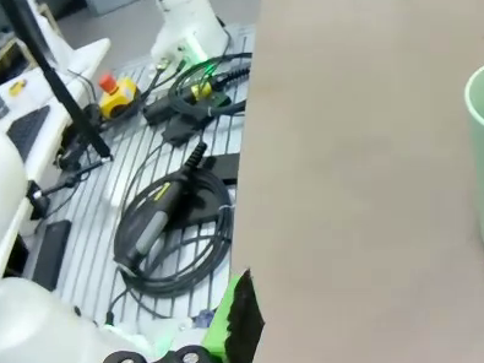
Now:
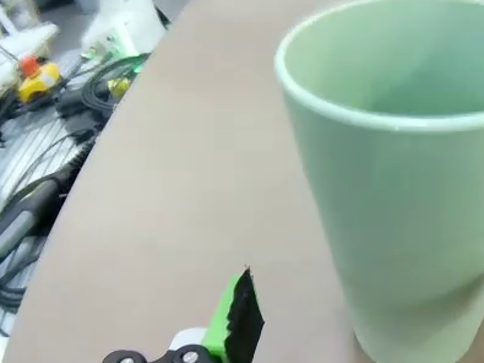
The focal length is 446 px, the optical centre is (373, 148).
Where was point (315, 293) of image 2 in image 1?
[453, 226]
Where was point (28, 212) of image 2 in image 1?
[162, 212]
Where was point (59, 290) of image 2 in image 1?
[262, 260]
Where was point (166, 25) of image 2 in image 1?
[224, 28]
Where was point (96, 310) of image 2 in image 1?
[301, 267]
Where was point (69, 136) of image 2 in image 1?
[167, 141]
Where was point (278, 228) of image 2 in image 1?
[416, 189]
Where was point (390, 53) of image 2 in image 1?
out of view
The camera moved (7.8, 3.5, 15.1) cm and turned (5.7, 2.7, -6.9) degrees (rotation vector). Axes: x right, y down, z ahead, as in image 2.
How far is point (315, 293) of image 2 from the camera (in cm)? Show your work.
Same point in image 1: (453, 226)
Lens distortion: too large to triangulate
Estimated depth ≈ 24.8 cm
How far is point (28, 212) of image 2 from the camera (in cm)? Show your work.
Same point in image 1: (162, 212)
Lens distortion: too large to triangulate
Estimated depth ≈ 44.4 cm
